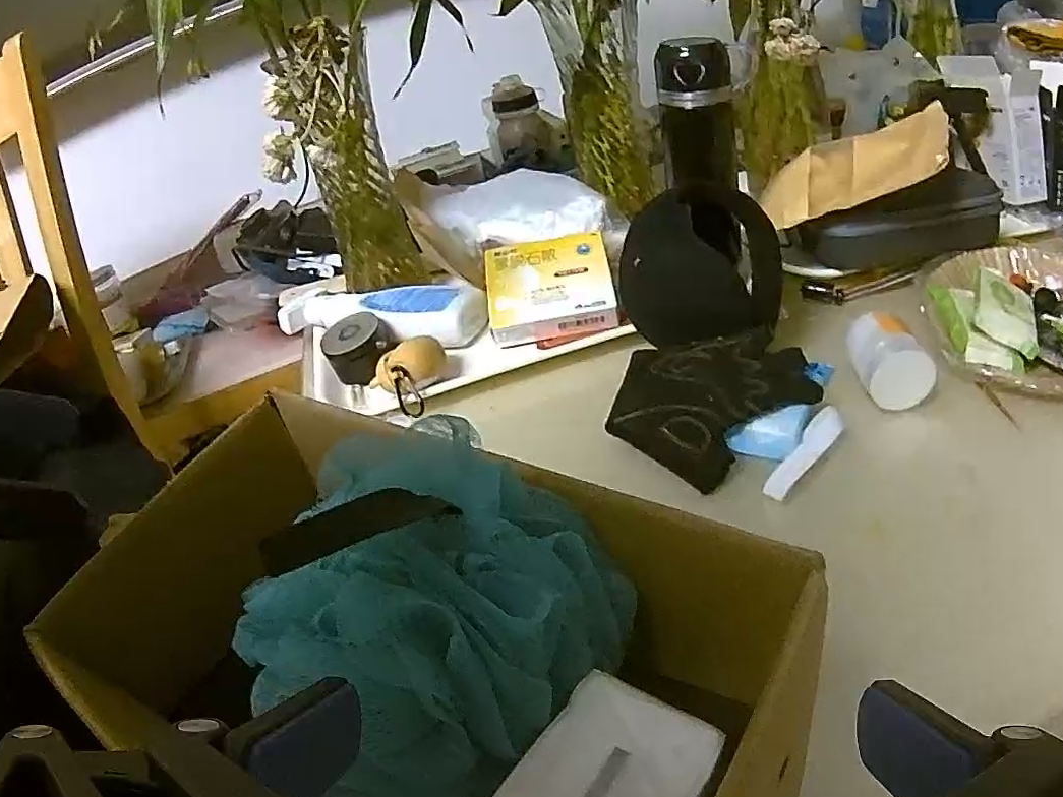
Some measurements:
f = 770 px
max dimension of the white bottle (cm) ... 7.9
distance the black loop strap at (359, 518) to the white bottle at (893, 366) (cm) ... 42.1
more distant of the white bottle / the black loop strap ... white bottle
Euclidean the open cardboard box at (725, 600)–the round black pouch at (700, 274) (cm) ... 37.1
